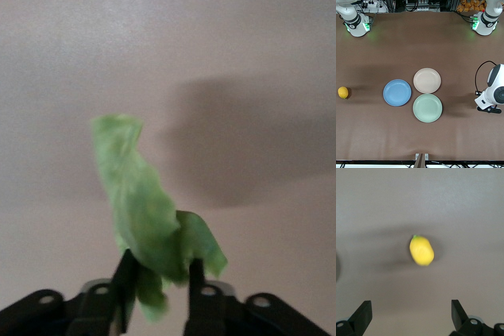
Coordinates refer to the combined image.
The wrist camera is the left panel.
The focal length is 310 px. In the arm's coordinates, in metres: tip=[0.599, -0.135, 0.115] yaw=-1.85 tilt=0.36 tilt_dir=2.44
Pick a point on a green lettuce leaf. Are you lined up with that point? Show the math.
Green lettuce leaf: pixel (144, 214)
Going straight down, the gripper lands at: (162, 277)
Offset right in the image ≈ -0.009 m
Offset up in the image ≈ 0.037 m
Image right, in the arm's axes = (cos(yaw), sin(yaw)) = (cos(-1.85), sin(-1.85)) = (-0.276, -0.961)
Image up, in the arm's axes = (-sin(yaw), cos(yaw)) = (0.961, -0.276)
Move = offset right · image right + offset up · image up = -0.009 · (-0.276, -0.961) + 0.037 · (0.961, -0.276) = (0.038, -0.002) m
New position = tip + move = (0.599, -0.135) + (0.038, -0.002) = (0.637, -0.137) m
Distance to move = √(0.038² + (-0.002)²) = 0.038 m
Lined up (within 0.02 m)? 0.038 ≥ 0.02, so no
